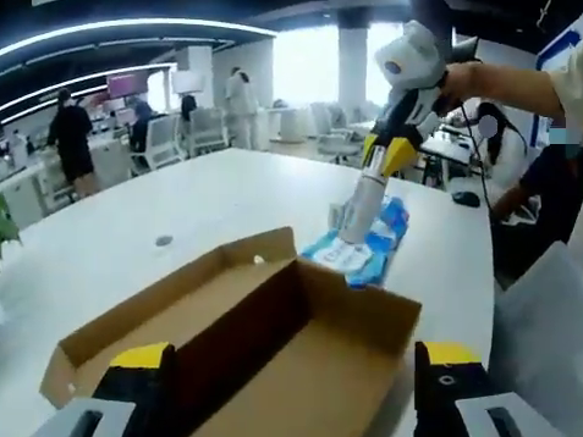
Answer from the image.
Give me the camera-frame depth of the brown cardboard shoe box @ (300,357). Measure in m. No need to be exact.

~0.27 m.

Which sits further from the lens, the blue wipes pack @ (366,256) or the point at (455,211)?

The point at (455,211).

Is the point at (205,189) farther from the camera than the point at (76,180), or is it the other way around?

The point at (76,180).

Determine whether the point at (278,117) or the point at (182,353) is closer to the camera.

The point at (182,353).

